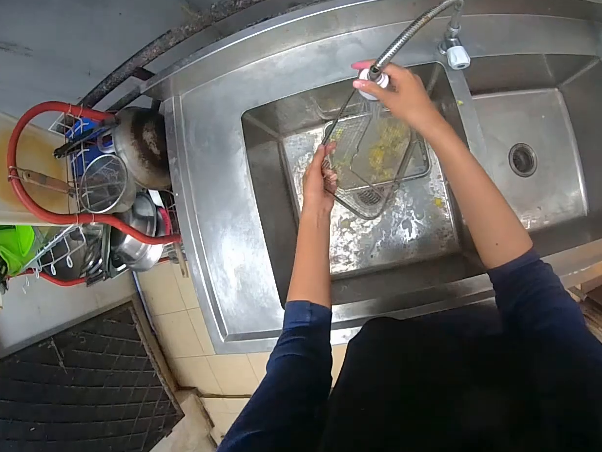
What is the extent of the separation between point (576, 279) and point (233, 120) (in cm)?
93.5

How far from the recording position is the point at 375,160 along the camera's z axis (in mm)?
882

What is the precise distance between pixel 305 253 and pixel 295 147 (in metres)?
0.547

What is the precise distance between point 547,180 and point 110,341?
214.4 cm

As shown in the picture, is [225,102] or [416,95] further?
[225,102]

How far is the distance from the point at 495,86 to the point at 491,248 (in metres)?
0.780

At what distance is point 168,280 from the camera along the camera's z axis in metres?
1.844

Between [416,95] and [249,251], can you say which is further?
[249,251]

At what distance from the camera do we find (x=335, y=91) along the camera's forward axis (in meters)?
0.868

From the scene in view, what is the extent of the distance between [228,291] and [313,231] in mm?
329

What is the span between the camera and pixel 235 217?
2.325 feet

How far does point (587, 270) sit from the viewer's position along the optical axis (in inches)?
18.42

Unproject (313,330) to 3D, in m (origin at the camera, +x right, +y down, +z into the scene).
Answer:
(0.016, 0.154, 0.425)

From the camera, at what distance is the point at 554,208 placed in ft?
2.458

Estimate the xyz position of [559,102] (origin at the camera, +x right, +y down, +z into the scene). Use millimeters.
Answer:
(891, -453, 694)

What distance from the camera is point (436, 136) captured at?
1.116ft

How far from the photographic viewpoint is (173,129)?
740mm

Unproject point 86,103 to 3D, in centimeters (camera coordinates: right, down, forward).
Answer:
(-60.9, -33.5, 62.5)

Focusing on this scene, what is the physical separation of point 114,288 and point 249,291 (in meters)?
1.387

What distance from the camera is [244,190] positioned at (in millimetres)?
696
